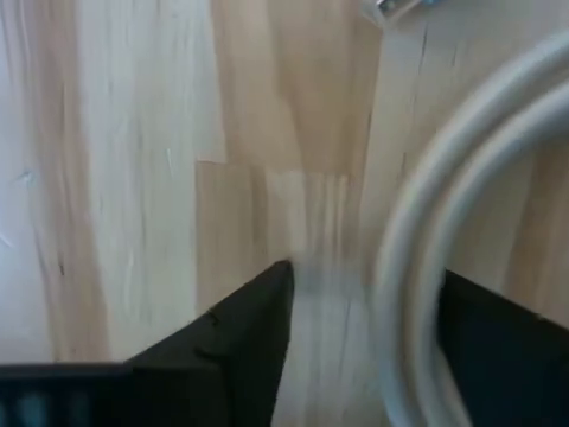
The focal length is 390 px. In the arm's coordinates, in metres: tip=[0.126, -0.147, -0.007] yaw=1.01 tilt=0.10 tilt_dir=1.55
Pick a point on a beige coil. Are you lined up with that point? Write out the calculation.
Beige coil: pixel (410, 344)
Where the gripper would land: (361, 284)
Gap right in the picture ≈ 0.009 m
Gap up in the picture ≈ -0.006 m
Picture right, in the arm's axes = (cos(yaw), sin(yaw)) = (cos(1.01), sin(1.01)) = (0.532, 0.847)
Picture up, in the arm's axes = (-sin(yaw), cos(yaw)) = (-0.847, 0.532)
Move = gap right × picture right + gap up × picture up = 0.009 × (0.532, 0.847) + (-0.006) × (-0.847, 0.532) = (0.010, 0.004) m
New position = tip + move = (0.126, -0.147) + (0.010, 0.004) = (0.136, -0.143) m
Length of the move = √(0.010² + 0.004²) = 0.011 m
Lined up (within 0.02 m)? 0.011 < 0.02, so yes
